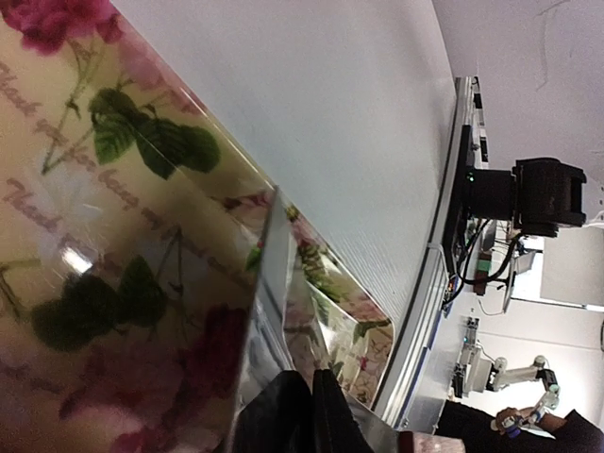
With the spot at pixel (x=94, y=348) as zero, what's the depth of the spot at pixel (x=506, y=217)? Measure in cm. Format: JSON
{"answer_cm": 26.0}
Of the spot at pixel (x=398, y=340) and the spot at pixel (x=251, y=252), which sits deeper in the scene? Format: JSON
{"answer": "spot at pixel (x=398, y=340)"}
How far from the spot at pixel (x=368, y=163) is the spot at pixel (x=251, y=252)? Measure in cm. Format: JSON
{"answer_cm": 10.1}
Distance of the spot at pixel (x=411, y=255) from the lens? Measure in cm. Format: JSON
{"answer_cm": 26.3}
